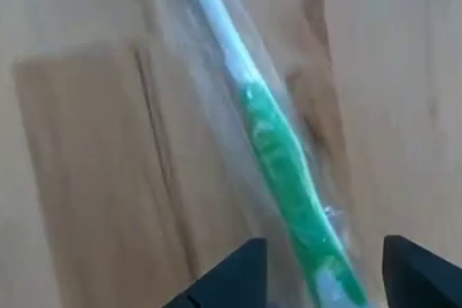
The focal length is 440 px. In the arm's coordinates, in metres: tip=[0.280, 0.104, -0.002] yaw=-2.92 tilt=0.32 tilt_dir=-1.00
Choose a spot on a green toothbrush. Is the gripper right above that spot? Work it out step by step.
Green toothbrush: pixel (282, 166)
Going straight down, the gripper lands at: (332, 248)
Offset right in the image ~ -0.014 m
Offset up in the image ~ 0.022 m
Image right, in the arm's axes = (cos(yaw), sin(yaw)) = (cos(-2.92), sin(-2.92)) = (-0.976, -0.220)
Image up, in the arm's axes = (-sin(yaw), cos(yaw)) = (0.220, -0.976)
Move = offset right * image right + offset up * image up = -0.014 * (-0.976, -0.220) + 0.022 * (0.220, -0.976) = (0.019, -0.018) m
New position = tip + move = (0.280, 0.104) + (0.019, -0.018) = (0.299, 0.086) m
Length of the move = sqrt(0.019**2 + (-0.018)**2) = 0.026 m
Lined up (within 0.02 m)? 0.026 >= 0.02, so no
